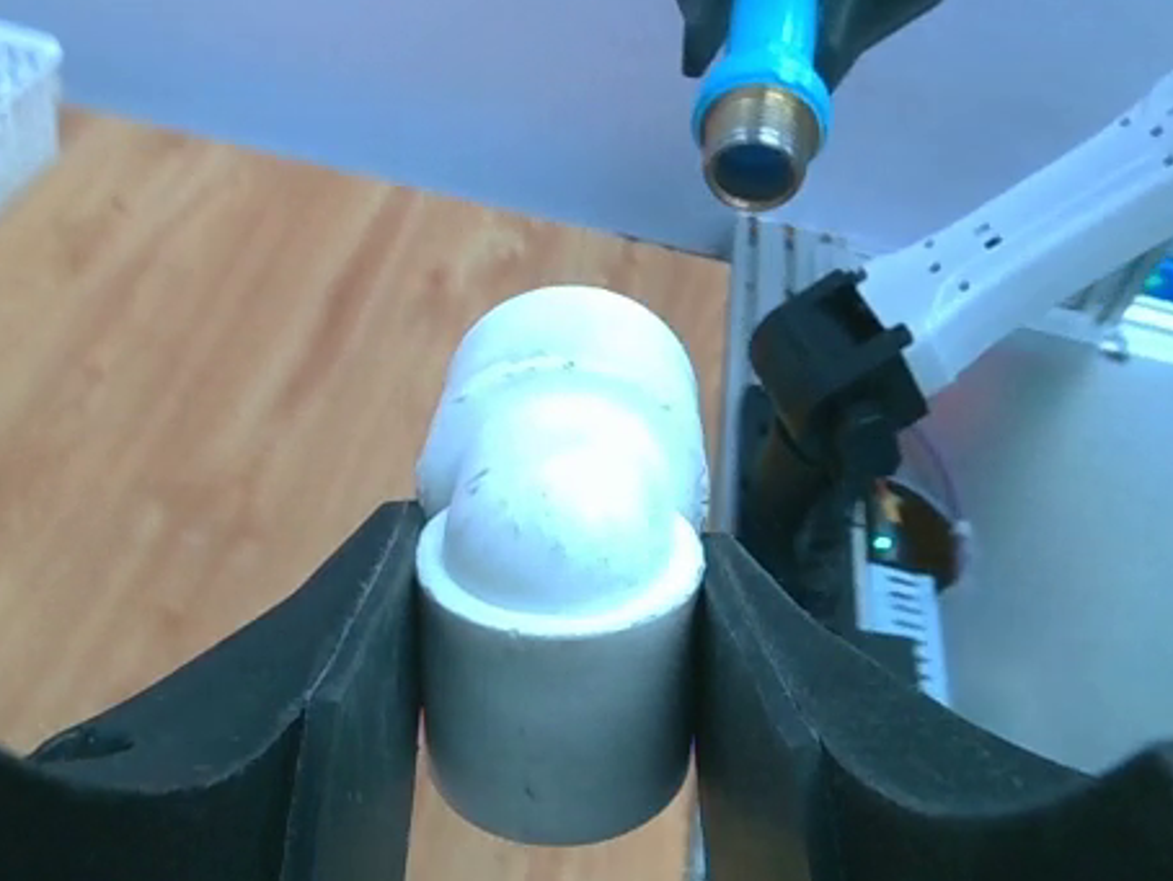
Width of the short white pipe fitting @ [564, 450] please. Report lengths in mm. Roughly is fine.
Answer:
31mm
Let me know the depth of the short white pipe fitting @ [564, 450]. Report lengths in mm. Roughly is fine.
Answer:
123mm
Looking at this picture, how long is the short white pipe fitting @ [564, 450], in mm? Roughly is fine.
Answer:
69mm
